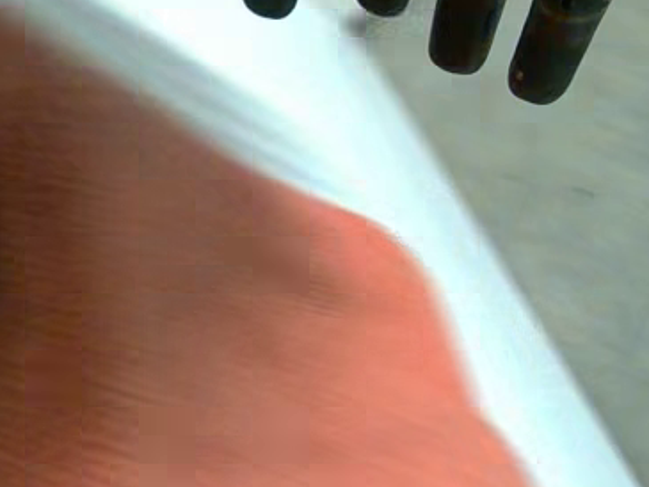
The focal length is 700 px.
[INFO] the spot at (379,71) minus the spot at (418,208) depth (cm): 21.8
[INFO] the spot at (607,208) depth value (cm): 68.3
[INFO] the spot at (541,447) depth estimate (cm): 49.5
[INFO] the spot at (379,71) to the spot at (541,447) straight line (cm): 51.1
